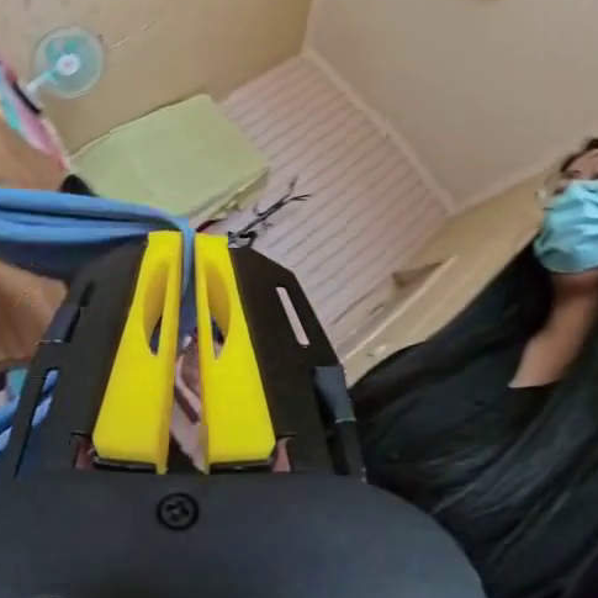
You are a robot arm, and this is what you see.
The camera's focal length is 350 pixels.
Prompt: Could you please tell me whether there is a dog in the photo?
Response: No, there isn't.

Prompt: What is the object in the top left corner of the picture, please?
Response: A fan

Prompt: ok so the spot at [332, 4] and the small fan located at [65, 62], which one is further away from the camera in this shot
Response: spot at [332, 4]

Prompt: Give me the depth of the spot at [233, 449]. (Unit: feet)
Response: 0.2

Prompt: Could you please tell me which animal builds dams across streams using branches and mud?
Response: Beavers build dams across streams using branches and mud.

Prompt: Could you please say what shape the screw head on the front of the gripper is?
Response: Round

